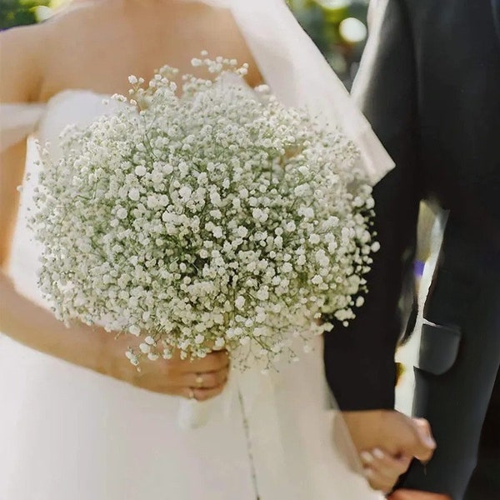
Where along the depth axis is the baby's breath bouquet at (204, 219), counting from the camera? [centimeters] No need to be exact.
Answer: 109 centimeters
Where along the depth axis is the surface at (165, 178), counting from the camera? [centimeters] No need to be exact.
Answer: 109 centimeters
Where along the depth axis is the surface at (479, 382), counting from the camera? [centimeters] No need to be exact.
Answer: 130 centimeters
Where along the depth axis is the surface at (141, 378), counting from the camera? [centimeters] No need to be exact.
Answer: 123 centimeters
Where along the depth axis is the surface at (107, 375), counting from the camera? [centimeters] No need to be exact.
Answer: 126 centimeters
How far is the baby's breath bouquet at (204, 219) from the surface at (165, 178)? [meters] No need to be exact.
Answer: 0.06 meters
